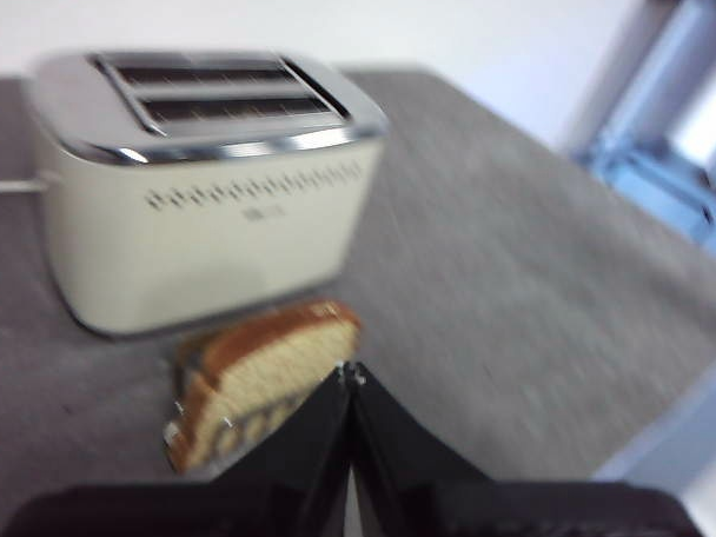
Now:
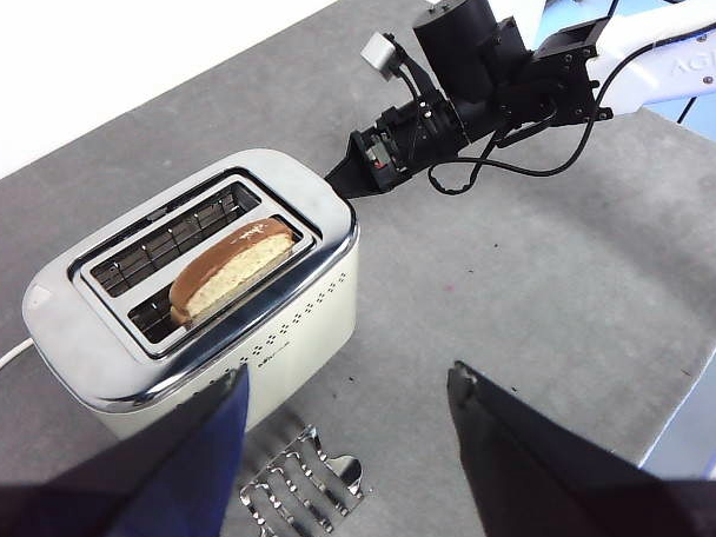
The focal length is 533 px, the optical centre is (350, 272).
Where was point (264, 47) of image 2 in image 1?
hidden
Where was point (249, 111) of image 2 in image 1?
hidden
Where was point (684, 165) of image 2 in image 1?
[677, 259]
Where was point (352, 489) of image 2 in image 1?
hidden
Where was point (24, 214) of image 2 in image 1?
hidden
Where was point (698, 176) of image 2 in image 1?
[689, 271]
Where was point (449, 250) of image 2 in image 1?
[445, 251]
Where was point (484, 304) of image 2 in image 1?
[470, 301]
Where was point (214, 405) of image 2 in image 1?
on the gripper
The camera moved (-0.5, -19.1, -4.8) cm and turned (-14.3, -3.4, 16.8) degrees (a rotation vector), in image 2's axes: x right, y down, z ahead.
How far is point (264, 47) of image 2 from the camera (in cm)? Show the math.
Match in image 1: hidden, so can't triangulate
Estimated depth: about 88.5 cm
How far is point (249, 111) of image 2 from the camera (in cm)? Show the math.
Match in image 1: hidden, so can't triangulate
Estimated depth: about 79.1 cm
